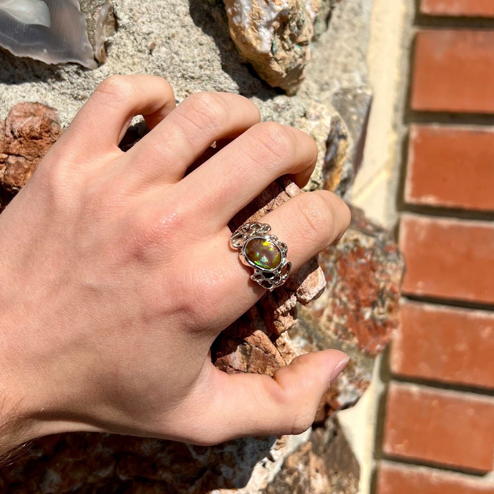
Please report the distance between the lens and the rock seen at (354, 307). [cm] Tell me briefly.
=> Depth: 33.4 cm.
What's the distance between the tan rock seen at (326, 145) and the rock seen at (354, 307) (cm)? Tell me briefly.
=> Around 7.7 cm, point to point.
depth from camera for the oval gemstone seen at (263, 253)
[cm] Answer in a sentence.
=> Its depth is about 24.6 cm.
nearer the camera? point (150, 216) or the tan rock seen at (326, 145)
Answer in a sentence.
=> Point (150, 216) is in front.
